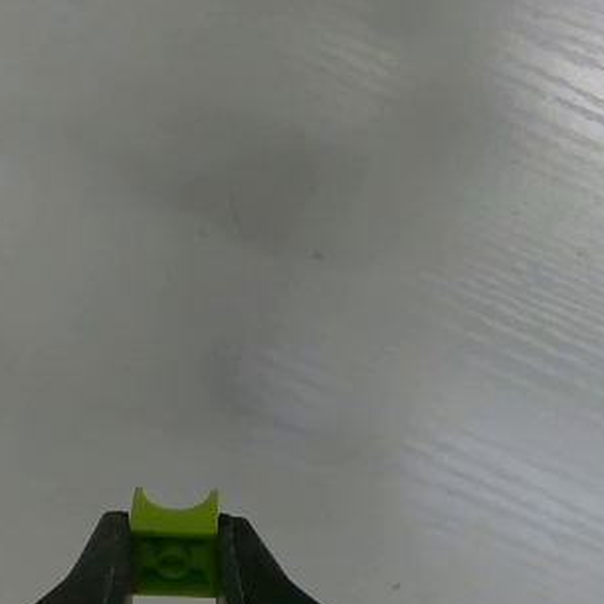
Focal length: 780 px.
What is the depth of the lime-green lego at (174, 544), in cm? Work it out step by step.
Actual span ~ 1.5 cm
Edges: (174, 509), (174, 595)
Apparent span = 595 - 509 = 86 px
Depth = focal length * actual span / apparent span = 780 * 1.5 / 86 = 13.6 cm
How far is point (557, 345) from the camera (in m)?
0.193
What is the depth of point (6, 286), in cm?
22.9
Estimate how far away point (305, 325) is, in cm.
20.9
